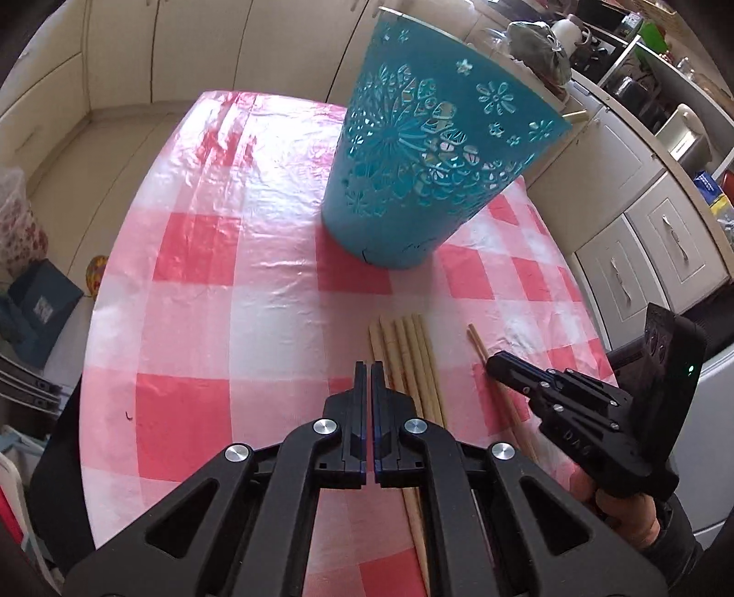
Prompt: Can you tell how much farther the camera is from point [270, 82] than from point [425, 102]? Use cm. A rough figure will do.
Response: 66 cm

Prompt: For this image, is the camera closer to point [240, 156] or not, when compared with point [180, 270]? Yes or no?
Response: no

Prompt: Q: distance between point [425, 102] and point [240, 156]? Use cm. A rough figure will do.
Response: 18 cm

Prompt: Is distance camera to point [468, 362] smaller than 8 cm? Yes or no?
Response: no

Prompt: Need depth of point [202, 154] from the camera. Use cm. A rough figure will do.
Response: 19 cm

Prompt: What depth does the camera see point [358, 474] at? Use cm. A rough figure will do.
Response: 6 cm

